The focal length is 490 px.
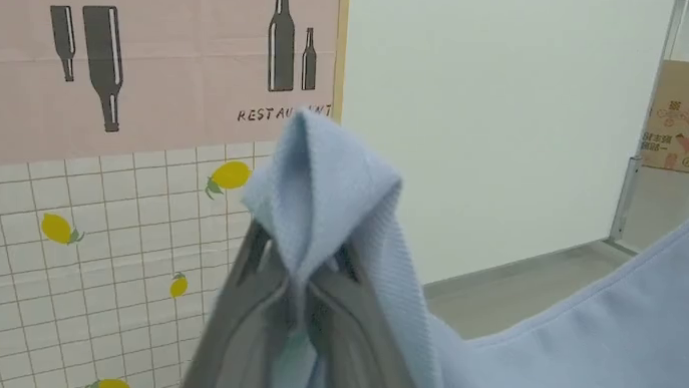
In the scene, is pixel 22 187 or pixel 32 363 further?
pixel 32 363

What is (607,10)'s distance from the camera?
1364 millimetres

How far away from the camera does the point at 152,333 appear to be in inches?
33.81

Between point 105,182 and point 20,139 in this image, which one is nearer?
point 20,139

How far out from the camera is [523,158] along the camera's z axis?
1420 millimetres

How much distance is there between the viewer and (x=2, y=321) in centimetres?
71.6

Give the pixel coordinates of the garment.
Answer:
(321,181)

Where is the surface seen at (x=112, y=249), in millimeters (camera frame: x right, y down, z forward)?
(-378, 90, 761)

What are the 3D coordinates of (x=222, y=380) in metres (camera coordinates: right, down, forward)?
(-0.016, 0.025, 0.064)

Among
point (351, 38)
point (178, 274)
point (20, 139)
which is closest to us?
point (20, 139)

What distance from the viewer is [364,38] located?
103.8 cm

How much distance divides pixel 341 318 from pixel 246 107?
0.743 metres

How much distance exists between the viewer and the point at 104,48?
644 mm

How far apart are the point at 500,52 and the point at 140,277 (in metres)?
0.974

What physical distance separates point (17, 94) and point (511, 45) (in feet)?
3.564

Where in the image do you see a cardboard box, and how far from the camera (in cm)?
(681, 117), 254.4 cm

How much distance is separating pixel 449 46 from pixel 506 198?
0.505 metres

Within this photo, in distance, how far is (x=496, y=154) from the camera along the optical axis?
136.3 cm

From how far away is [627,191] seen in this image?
167.9 cm
